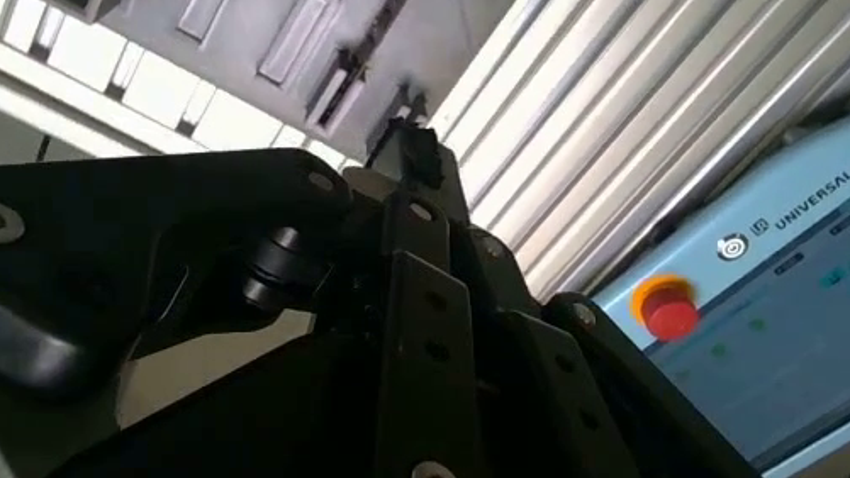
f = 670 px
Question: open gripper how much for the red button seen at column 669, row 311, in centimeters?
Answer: Maybe 2.8 centimeters.

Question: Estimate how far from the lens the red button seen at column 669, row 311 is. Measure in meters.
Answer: I'd estimate 0.368 meters.

